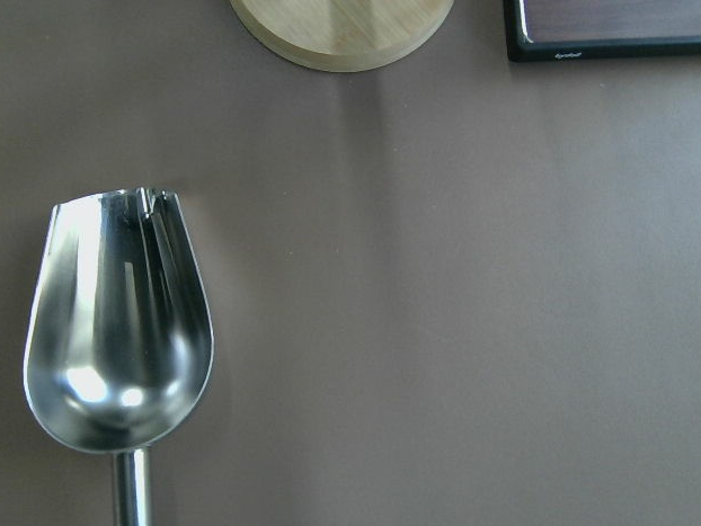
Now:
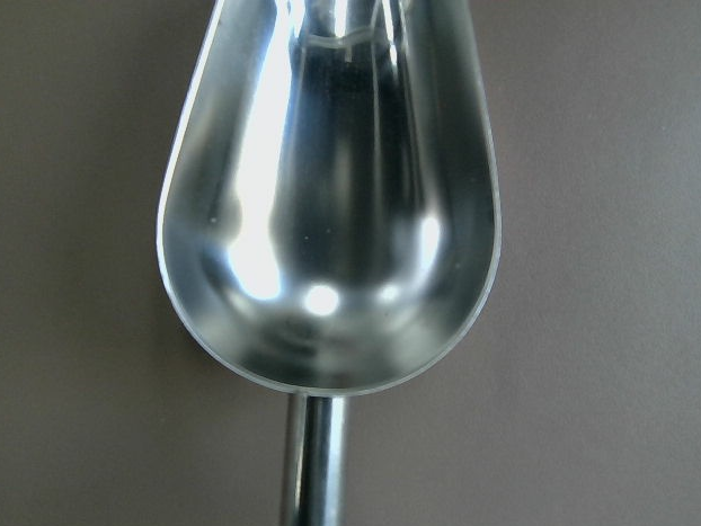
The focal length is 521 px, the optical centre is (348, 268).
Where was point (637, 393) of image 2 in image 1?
[359, 415]
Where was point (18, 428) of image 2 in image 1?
out of view
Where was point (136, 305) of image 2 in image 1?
[34, 421]
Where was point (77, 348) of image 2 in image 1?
[0, 456]
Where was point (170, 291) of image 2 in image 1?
[33, 409]
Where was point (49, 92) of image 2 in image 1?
out of view
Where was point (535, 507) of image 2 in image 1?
[311, 504]
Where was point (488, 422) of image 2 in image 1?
[269, 453]
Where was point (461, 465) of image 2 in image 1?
[257, 485]
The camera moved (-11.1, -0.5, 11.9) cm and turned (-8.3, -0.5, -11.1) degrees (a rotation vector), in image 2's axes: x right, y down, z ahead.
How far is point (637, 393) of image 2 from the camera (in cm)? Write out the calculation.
Same point in image 1: (359, 415)
Lens distortion: small
Corrected for the turn = (359, 415) rotated by (8.3, 0.5, 11.1) degrees = (343, 336)
Parallax in x = 343 - 637 = -294 px
Pixels from centre = 343 - 348 = -5 px
Depth = (focal length * move right - pixels from centre * move ahead) / parallax = (521 * (-11.1) - (-5) * 11.9) / (-294) = (-5783.1 - (-59.5)) / (-294) = -5723.6 / (-294) = 19.5 cm
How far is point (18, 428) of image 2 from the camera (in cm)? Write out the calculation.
Same point in image 1: out of view, so can't triangulate
Depth: about 19.3 cm
